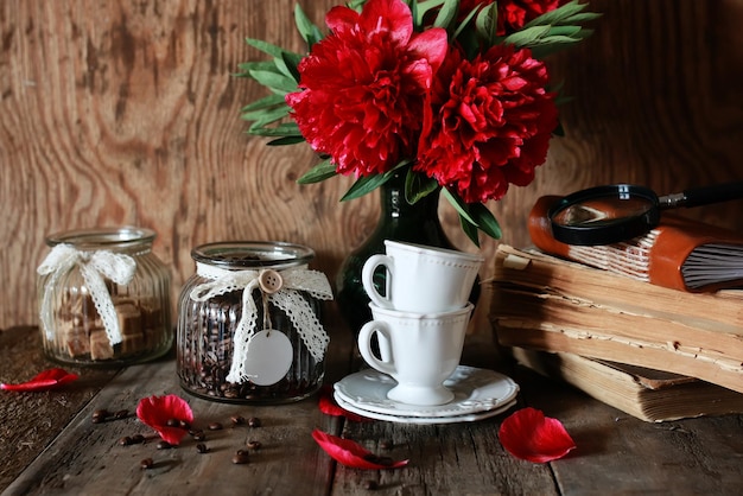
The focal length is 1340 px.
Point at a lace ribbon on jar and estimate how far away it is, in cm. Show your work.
Pixel: (271, 294)
Edges: (191, 291), (316, 316)
Apparent size = √((316 − 191)² + (316 − 291)²) = 127 px
Actual size ≈ 9.3 cm
Depth = focal length × actual size / apparent size = 1340 × 9.3 / 127 = 98.1 cm
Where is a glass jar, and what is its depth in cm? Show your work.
Pixel: (252, 323)
Edges: (243, 402), (261, 242)
Apparent size = √((261 − 243)² + (402 − 242)²) = 161 px
Actual size ≈ 11.9 cm
Depth = focal length × actual size / apparent size = 1340 × 11.9 / 161 = 99.0 cm
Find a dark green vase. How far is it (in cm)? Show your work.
Pixel: (388, 229)
Edges: (341, 313), (436, 191)
Apparent size = √((436 − 341)² + (313 − 191)²) = 155 px
Actual size ≈ 12.1 cm
Depth = focal length × actual size / apparent size = 1340 × 12.1 / 155 = 104.6 cm
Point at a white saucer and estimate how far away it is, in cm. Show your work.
Pixel: (458, 382)
Edges: (335, 394), (518, 392)
Apparent size = √((518 − 335)² + (394 − 392)²) = 183 px
Actual size ≈ 13.4 cm
Depth = focal length × actual size / apparent size = 1340 × 13.4 / 183 = 98.1 cm
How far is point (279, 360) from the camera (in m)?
0.98
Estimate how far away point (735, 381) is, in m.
0.93
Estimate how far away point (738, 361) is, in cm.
92.1
